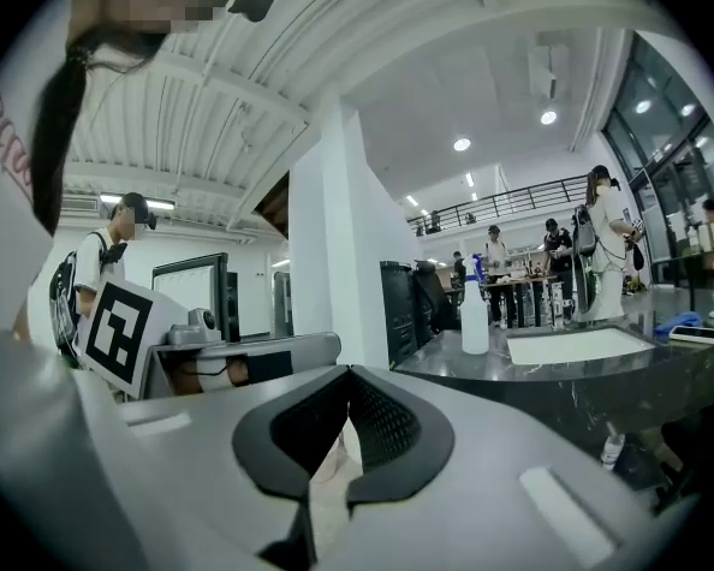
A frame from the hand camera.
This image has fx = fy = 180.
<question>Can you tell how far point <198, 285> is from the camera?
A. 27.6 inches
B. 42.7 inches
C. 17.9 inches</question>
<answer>C</answer>
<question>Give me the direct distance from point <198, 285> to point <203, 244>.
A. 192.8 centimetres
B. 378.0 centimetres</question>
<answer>B</answer>
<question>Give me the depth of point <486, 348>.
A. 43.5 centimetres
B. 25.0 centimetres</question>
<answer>A</answer>
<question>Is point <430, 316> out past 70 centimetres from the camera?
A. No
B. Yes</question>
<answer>B</answer>
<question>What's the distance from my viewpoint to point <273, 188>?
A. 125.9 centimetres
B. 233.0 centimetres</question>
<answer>B</answer>
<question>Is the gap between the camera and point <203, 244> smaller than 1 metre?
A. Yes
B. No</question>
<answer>B</answer>
